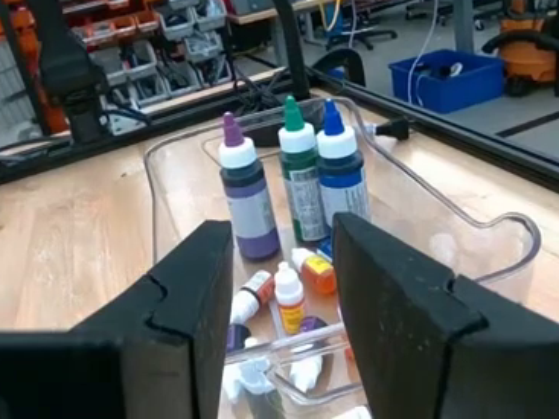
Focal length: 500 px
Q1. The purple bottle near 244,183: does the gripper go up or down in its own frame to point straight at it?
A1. down

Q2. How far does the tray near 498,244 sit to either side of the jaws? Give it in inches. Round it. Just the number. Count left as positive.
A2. -7

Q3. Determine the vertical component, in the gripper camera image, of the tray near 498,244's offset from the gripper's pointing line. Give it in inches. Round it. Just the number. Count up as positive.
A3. -5

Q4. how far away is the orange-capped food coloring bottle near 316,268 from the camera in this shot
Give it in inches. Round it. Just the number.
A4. 13

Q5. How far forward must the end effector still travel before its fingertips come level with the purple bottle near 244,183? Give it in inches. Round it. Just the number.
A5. 9

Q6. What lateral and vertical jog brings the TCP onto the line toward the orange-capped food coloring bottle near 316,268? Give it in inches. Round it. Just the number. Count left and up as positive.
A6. [-2, -6]

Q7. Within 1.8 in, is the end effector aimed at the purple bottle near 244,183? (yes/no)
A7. no

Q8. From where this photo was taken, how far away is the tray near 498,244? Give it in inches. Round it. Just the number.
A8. 14

